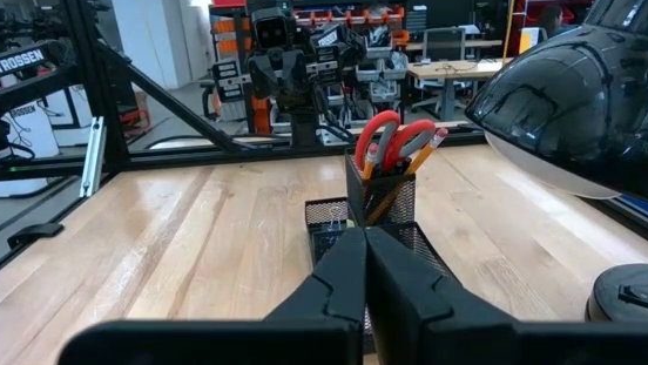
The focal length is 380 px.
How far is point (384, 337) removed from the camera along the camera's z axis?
0.081 metres

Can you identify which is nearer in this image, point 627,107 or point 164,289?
point 627,107

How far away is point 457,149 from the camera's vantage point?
0.724m

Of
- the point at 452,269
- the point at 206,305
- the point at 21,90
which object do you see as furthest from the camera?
the point at 21,90

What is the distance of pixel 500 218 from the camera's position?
18.72 inches

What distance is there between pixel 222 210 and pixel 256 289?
0.194 meters

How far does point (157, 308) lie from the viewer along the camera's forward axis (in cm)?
35.9

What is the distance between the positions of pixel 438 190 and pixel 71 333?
47.1 cm

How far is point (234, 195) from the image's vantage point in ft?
1.930

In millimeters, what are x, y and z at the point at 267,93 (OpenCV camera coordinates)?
(-76, -120, 508)

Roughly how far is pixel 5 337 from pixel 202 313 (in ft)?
0.562

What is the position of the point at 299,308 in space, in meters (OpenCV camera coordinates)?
(-0.004, 0.020, 0.062)

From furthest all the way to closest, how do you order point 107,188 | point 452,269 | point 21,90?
1. point 21,90
2. point 107,188
3. point 452,269

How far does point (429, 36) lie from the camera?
3588mm

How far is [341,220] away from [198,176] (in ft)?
1.104

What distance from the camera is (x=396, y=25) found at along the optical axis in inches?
82.14

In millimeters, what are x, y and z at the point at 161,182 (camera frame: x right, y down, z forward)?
(-282, 0, 659)

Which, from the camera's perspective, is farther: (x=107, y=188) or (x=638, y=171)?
(x=107, y=188)

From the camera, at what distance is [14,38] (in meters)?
2.654

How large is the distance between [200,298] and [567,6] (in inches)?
170.05

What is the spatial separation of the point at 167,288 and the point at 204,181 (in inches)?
11.50

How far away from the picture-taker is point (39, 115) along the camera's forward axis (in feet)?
9.586

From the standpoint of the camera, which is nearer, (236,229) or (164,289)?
(164,289)
